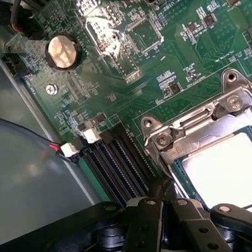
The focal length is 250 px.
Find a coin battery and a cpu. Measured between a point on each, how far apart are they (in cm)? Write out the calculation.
Coin battery: at (62, 51), depth ≈ 15.6 cm
Cpu: at (228, 170), depth ≈ 14.6 cm
Gap in the image plane ≈ 12.4 cm
Depth gap = 15.6 - 14.6 = 1.0 cm
Total distance = sqrt(gap in the image plane^2 + depth gap^2) = sqrt(12.4^2 + 1.0^2) = 12.4 cm
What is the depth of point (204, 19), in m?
0.13
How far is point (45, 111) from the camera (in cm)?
17.8
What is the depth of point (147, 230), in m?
0.09
